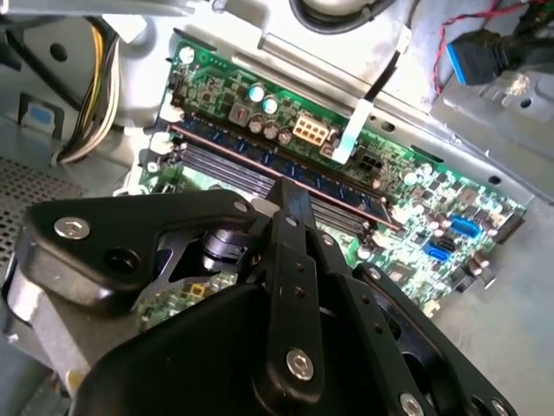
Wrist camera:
Tell me the distance from the viewpoint to the surface at x=169, y=118. Round it.
around 7 inches
Work out how far the surface at x=239, y=207 is from the camera's viewpoint. Round it.
around 4 inches
For this photo, is the surface at x=26, y=58 or the surface at x=277, y=366 closer to the camera?
the surface at x=277, y=366
